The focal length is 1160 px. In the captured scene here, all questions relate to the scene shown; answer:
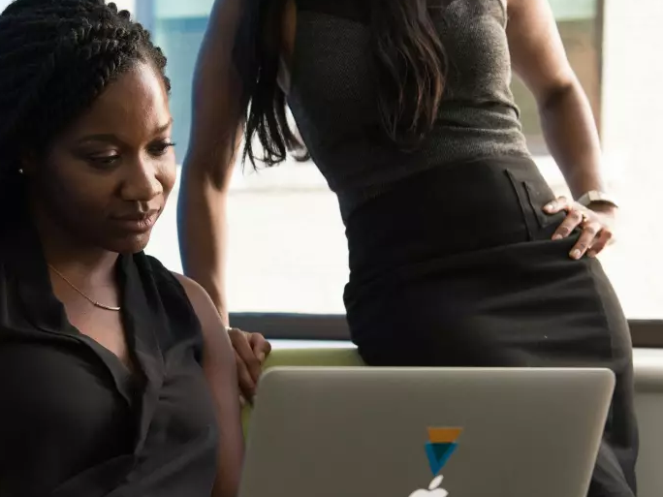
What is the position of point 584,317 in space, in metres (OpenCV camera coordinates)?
(0.35, 0.10, 1.64)

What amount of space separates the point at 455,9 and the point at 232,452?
70 cm

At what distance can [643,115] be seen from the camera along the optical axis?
2.73 meters

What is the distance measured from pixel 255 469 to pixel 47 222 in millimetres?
635

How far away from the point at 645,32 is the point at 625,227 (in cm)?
45

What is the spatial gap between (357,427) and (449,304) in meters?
0.71

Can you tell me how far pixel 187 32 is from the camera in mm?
2995

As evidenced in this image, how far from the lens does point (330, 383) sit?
34.5 inches

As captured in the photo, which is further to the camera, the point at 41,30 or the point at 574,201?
the point at 574,201

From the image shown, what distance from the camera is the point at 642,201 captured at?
272 centimetres

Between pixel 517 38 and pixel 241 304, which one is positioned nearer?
pixel 517 38

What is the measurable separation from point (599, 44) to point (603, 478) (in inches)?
58.0

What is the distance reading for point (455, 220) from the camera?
1610mm

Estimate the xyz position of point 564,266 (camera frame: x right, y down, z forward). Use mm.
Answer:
(328, 26, 1651)

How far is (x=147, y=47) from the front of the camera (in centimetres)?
143

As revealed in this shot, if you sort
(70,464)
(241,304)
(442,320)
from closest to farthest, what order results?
(70,464) → (442,320) → (241,304)

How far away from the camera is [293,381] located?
2.84 feet

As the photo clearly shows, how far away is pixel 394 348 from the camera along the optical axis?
5.28ft

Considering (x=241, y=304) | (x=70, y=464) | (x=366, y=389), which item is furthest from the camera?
(x=241, y=304)

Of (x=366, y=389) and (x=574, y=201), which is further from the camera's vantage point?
(x=574, y=201)

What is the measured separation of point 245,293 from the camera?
2964 millimetres

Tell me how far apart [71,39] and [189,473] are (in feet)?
1.75

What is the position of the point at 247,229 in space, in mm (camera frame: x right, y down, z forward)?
(-229, -53, 3157)
